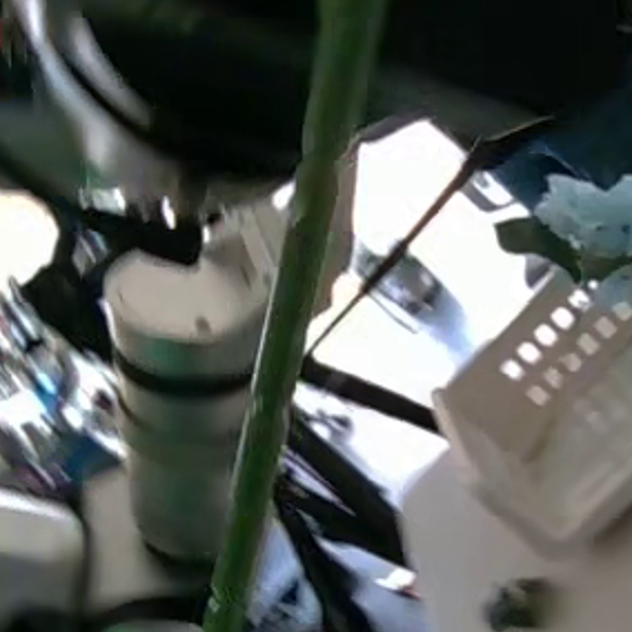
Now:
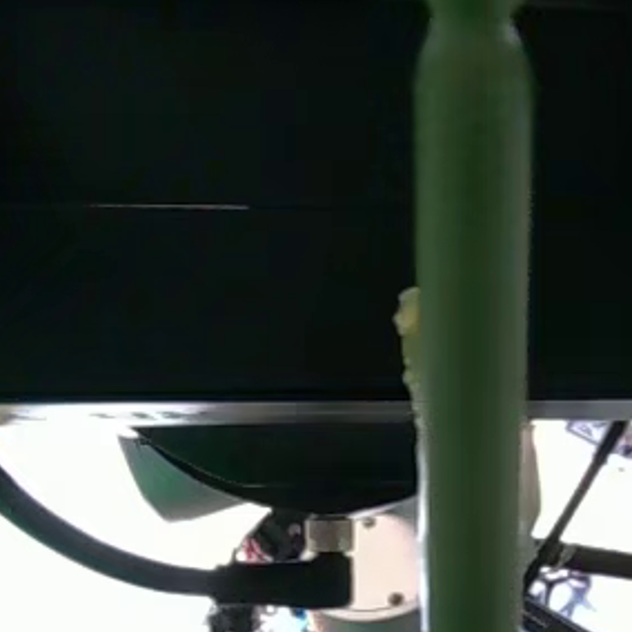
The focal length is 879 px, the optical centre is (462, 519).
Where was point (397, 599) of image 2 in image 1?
[203, 325]
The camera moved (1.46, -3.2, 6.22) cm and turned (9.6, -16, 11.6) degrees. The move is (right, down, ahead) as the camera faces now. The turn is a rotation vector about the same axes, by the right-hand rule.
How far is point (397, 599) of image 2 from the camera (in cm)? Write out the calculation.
Match in image 1: (203, 325)
Lens distortion: small
Without the rotation = (203, 325) rotated by (-9.6, 16, -11.6) degrees = (440, 509)
Parallax in y = 509 - 599 = -90 px
Pixels from centre = 509 - 519 = -10 px
Depth = (focal length × move down - pixels from centre × move ahead) / parallax = (879 × (-3.2) - (-10) × 6.22) / (-90) = (-2812.8 - (-62.2)) / (-90) = -2750.6 / (-90) = 30.6 cm
